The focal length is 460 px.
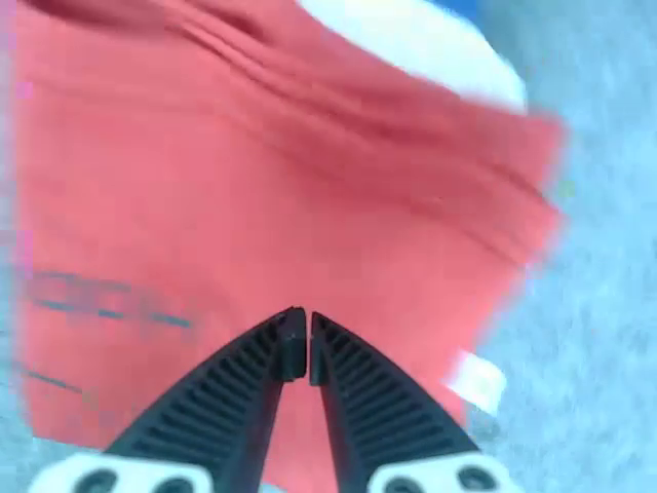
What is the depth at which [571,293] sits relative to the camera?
19.9 cm

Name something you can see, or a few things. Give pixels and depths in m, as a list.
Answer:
- red shirt (258, 175): 0.177 m

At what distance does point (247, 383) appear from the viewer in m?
0.10

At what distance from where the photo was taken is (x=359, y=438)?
0.284 ft

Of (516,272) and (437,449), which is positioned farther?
(516,272)

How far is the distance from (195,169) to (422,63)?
9.3 centimetres

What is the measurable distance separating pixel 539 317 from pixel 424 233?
0.07 m

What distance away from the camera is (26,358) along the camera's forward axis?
0.637 ft

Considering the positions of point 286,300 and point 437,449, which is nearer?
point 437,449

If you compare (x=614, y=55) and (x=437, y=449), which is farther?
(x=614, y=55)

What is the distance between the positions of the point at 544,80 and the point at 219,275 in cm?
14.6

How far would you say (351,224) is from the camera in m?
0.18

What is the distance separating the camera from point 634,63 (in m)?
0.17

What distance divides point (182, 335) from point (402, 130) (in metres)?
0.12

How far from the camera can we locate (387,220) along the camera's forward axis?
184 millimetres

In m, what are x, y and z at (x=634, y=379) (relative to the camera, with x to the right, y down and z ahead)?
(0.136, 0.061, 0.212)

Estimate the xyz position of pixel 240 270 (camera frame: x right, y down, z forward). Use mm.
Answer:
(-39, 9, 187)

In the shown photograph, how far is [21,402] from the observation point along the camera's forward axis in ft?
0.65
